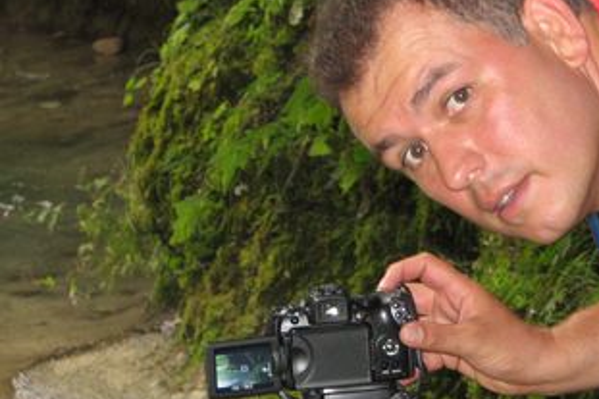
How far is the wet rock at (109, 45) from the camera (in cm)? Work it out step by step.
Edges: (91, 46), (123, 46)
Actual size ≈ 21.0 cm
Size in pixels = 123 − 91 = 32 px
Focal length ≈ 1640 px
Depth = focal length × actual size ÷ size in pixels = 1640 × 21.0 ÷ 32 = 1076.2 cm
